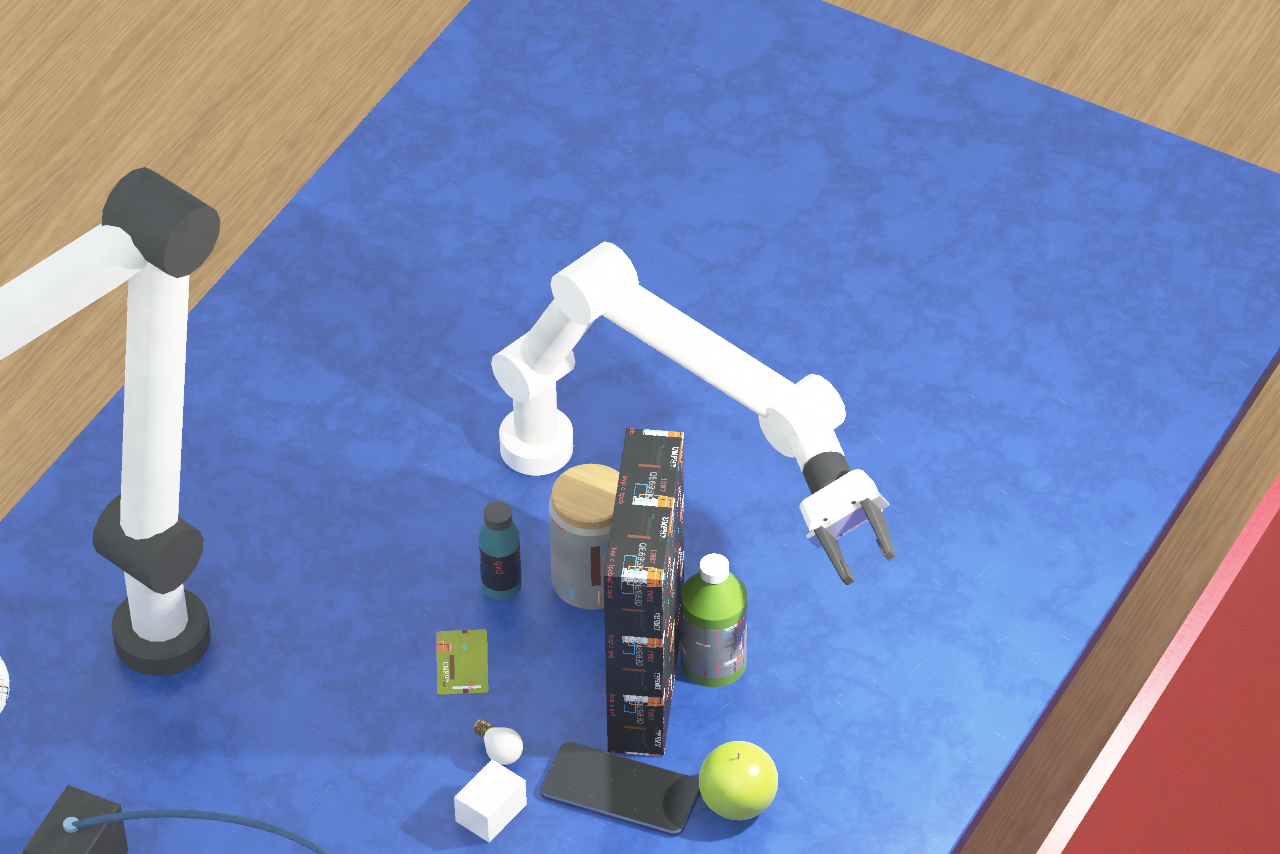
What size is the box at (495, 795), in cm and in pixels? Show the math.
True size: about 7.4 cm
Edge pixels: (464, 826), (516, 775)
Apparent size = sqrt((516 - 464)^2 + (826 - 775)^2) = 73 px
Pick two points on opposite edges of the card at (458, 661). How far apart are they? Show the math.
True size: about 5.3 cm
Edge pixels: (437, 662), (487, 661)
Apparent size = sqrt((487 - 437)^2 + (662 - 661)^2) = 50 px
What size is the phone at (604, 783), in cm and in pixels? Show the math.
True size: about 15.5 cm
Edge pixels: (550, 767), (692, 809)
Apparent size = sqrt((692 - 550)^2 + (809 - 767)^2) = 148 px
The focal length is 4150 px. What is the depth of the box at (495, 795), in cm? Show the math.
Depth = focal length * true size / apparent size = 4150 * 7.4 / 73 = 420.7 cm
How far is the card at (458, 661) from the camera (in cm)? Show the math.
Depth = focal length * true size / apparent size = 4150 * 5.3 / 50 = 439.9 cm
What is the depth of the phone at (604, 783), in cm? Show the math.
Depth = focal length * true size / apparent size = 4150 * 15.5 / 148 = 434.6 cm
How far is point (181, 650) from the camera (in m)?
4.374
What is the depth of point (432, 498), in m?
4.559
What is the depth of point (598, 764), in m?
4.300
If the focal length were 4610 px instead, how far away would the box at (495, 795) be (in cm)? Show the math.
Depth = focal length * true size / apparent size = 4610 * 7.4 / 73 = 467.3 cm
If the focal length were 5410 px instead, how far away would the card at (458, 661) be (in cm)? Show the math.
Depth = focal length * true size / apparent size = 5410 * 5.3 / 50 = 573.5 cm
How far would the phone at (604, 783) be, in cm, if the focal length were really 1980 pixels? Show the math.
Depth = focal length * true size / apparent size = 1980 * 15.5 / 148 = 207.4 cm
